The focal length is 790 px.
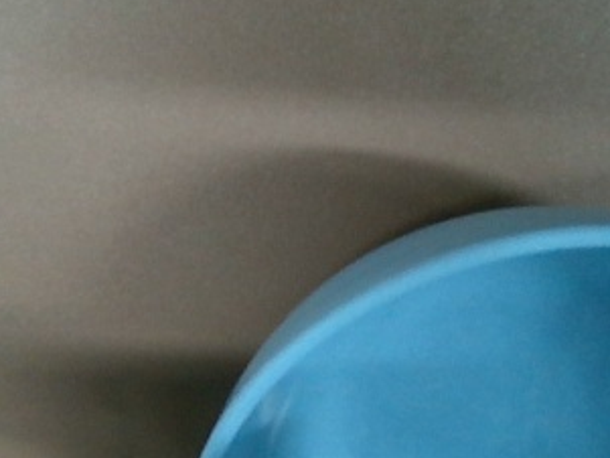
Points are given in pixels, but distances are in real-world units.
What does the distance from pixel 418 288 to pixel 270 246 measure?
0.04m

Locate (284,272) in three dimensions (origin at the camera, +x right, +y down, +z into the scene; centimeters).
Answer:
(-0.5, 1.0, 18.0)

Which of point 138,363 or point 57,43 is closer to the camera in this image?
point 57,43

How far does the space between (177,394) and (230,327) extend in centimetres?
2.3

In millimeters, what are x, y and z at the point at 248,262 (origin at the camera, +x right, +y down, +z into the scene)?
(-13, 8, 179)

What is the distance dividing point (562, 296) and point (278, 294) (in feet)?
0.21

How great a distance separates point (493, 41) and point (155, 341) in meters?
0.10

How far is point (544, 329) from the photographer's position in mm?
182

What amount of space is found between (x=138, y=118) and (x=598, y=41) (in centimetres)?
9.6

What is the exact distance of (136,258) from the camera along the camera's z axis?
17.8cm

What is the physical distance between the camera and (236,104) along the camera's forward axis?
0.17 m

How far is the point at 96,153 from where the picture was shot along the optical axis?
168mm

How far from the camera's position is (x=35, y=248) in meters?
0.17

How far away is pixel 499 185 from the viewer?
17.5 cm

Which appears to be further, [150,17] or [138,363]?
[138,363]

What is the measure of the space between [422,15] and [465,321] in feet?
0.22

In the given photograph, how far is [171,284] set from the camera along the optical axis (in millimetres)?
180

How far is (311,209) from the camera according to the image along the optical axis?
0.17 metres

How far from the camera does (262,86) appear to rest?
16.5 centimetres

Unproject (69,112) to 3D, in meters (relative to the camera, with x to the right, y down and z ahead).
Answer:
(-0.050, -0.024, 0.165)
